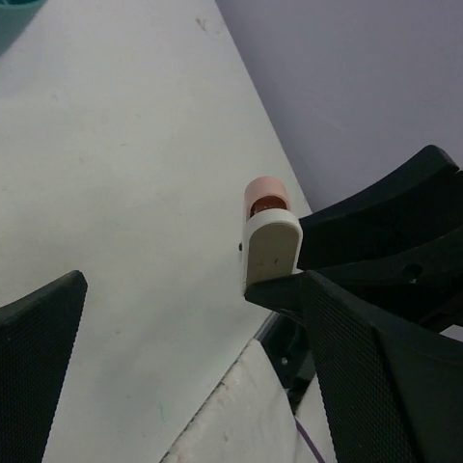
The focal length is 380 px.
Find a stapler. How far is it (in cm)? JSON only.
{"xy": [270, 232], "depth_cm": 17.2}
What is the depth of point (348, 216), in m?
0.213
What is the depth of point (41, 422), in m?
0.113
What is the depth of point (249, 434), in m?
0.405
